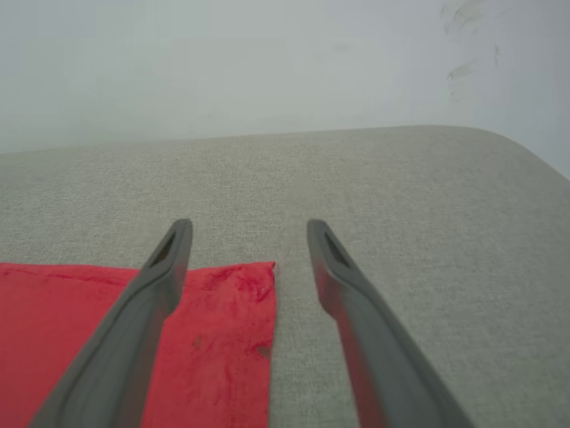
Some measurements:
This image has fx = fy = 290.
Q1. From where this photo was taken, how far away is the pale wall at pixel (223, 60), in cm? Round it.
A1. Approximately 47 cm.

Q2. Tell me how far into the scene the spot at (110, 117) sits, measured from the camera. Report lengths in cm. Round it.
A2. Approximately 50 cm.

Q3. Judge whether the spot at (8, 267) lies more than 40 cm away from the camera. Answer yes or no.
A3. No.

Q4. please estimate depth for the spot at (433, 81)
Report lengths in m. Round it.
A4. Approximately 0.53 m.

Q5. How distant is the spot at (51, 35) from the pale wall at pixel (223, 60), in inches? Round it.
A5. Approximately 11 in.

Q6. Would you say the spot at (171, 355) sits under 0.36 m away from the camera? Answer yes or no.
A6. Yes.

